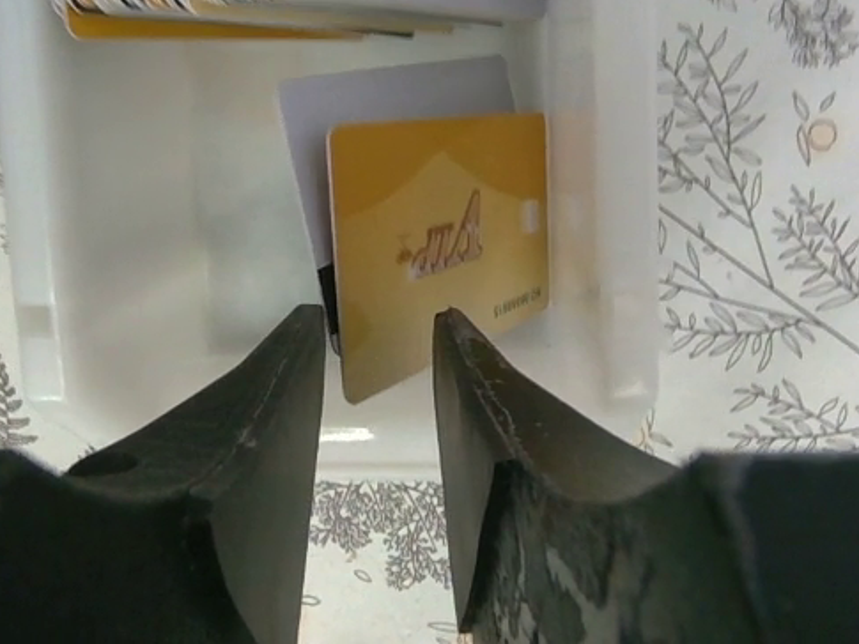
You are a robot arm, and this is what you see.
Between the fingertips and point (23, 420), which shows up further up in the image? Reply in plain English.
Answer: The fingertips are further up in the image.
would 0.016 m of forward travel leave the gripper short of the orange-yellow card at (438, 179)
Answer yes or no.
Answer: Yes.
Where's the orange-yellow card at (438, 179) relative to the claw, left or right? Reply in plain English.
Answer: In this image, the orange-yellow card at (438, 179) sits on the gripper's right.
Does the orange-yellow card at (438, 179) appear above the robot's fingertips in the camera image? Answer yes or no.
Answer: Yes.
